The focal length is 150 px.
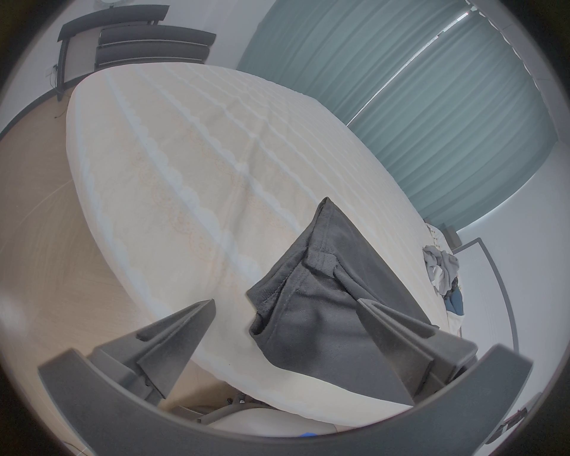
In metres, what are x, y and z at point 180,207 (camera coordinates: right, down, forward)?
(-0.088, -0.018, 0.116)

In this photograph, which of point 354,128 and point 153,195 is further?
point 354,128

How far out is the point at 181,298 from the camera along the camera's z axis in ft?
0.285

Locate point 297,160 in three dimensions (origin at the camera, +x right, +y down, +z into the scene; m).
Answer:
(0.024, -0.121, 0.264)

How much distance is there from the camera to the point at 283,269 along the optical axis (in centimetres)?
13.9

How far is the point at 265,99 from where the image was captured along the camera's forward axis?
36.4 cm

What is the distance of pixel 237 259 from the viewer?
0.405 ft

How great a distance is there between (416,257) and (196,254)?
61.6 cm

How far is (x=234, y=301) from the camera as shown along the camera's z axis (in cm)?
10.6

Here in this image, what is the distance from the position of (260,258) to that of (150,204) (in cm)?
10.5

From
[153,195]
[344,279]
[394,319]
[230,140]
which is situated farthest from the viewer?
[230,140]

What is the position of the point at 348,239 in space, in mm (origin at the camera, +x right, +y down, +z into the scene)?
(90, 16, 207)

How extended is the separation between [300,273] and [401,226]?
20.12 inches

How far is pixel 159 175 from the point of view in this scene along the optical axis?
0.115 metres

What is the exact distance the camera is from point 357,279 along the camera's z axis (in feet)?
0.559

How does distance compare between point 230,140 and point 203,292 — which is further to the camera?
point 230,140

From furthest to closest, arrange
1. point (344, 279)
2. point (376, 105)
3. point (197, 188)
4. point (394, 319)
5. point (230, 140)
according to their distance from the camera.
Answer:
point (376, 105), point (230, 140), point (344, 279), point (197, 188), point (394, 319)

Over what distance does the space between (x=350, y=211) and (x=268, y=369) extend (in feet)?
0.897

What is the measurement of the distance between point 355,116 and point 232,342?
72.17 inches

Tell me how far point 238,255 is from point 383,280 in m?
0.221

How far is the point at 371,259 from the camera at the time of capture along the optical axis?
21.9cm

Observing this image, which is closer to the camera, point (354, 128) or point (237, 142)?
point (237, 142)

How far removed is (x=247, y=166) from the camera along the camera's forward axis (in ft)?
0.609
